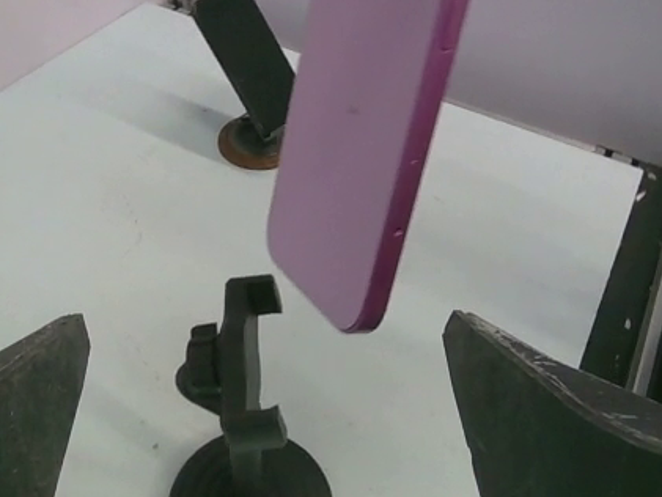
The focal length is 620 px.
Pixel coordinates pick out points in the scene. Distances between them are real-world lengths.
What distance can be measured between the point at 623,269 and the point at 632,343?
3.34 inches

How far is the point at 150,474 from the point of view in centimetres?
42.8

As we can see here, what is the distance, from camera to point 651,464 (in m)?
0.072

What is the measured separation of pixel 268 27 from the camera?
614 mm

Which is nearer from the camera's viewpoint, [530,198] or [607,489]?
[607,489]

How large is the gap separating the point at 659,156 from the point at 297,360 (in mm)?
529

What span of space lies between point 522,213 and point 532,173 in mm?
66

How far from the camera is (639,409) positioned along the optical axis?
0.294ft

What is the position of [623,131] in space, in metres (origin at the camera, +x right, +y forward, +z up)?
(0.346, 0.759, 0.140)

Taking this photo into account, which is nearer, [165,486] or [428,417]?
[165,486]

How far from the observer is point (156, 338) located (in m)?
0.502

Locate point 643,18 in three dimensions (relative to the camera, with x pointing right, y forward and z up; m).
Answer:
(0.328, 0.670, 0.243)

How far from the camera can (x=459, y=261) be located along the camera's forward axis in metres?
0.584

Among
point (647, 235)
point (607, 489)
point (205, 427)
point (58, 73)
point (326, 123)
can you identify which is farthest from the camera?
point (58, 73)

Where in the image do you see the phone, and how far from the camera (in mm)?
(381,123), 160 mm

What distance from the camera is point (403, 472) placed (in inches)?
17.59

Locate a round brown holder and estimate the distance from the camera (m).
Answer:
[246,150], 0.655 m

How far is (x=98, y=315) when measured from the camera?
0.513m

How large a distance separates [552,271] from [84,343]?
1.694 feet
